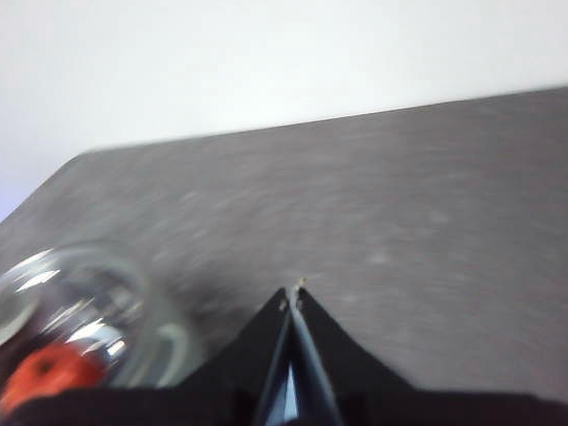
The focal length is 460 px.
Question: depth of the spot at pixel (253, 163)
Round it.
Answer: 78 cm, roughly.

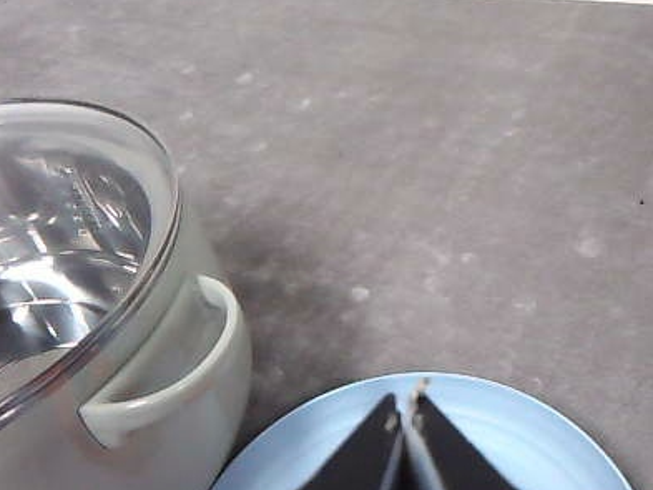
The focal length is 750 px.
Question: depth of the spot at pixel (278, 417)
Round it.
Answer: 40 cm, roughly.

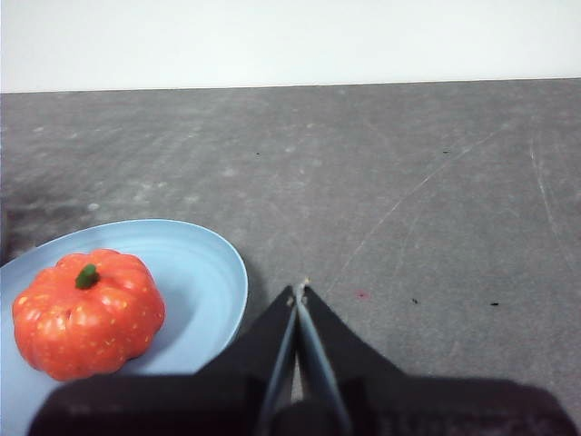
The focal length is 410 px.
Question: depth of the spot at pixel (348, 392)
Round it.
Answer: 7 cm, roughly.

